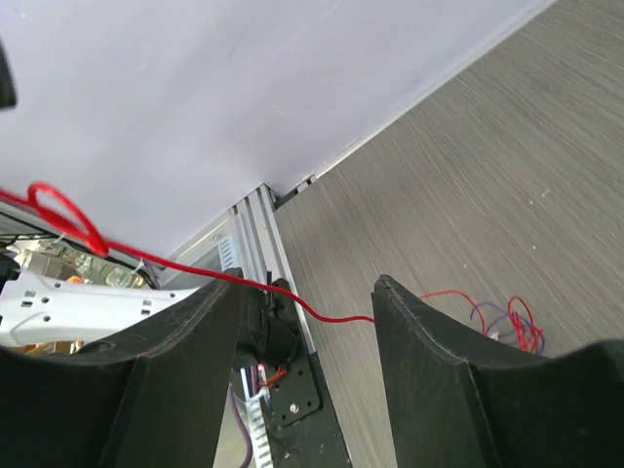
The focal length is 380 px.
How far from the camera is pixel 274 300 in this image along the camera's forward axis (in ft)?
1.859

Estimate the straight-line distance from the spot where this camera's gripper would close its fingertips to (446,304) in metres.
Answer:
0.327

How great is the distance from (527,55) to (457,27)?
0.124m

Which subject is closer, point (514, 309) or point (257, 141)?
point (514, 309)

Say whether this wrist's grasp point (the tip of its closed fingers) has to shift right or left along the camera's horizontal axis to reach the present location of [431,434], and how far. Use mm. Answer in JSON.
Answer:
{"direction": "right", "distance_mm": 27}

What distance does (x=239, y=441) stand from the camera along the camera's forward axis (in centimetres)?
50.6

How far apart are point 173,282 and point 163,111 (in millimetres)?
336

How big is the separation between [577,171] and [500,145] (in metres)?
0.094

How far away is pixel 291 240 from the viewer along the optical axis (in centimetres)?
61.5

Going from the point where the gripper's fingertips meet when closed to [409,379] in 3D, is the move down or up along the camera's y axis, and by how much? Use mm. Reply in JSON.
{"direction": "down", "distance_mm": 19}

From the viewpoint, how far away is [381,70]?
1.996ft

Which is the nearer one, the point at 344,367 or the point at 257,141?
the point at 344,367

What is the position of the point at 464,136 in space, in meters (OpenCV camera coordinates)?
(0.204, -0.131, 0.514)

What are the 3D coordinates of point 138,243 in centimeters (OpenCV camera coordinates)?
(-33.5, 1.8, 72.9)

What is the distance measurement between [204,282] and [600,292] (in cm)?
57.8

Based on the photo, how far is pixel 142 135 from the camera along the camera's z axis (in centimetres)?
57.5

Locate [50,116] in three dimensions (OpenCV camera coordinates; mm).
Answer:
(-359, -160, 515)

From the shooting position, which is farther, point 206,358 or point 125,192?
point 125,192

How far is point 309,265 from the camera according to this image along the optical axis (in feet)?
1.869

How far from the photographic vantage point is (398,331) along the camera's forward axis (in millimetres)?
106

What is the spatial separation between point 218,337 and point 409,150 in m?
0.497

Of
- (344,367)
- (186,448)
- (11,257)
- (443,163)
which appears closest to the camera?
(186,448)

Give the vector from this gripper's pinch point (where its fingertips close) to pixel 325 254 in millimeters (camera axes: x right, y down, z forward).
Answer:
(20, 13, 412)

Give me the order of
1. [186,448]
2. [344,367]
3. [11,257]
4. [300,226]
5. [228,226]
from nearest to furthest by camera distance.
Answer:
[186,448] < [11,257] < [344,367] < [300,226] < [228,226]

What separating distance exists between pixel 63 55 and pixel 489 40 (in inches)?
23.08

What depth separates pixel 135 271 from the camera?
74.9cm

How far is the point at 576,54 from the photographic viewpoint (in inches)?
18.78
